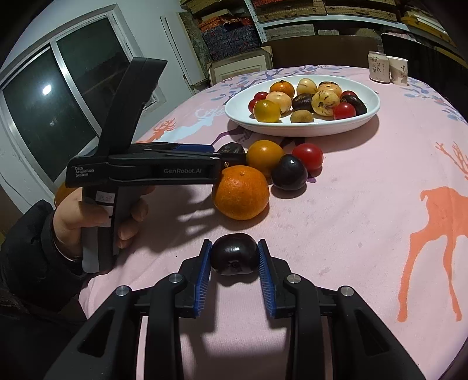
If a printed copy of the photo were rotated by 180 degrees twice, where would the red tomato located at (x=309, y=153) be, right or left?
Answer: right
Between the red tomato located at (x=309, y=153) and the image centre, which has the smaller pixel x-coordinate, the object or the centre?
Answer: the centre
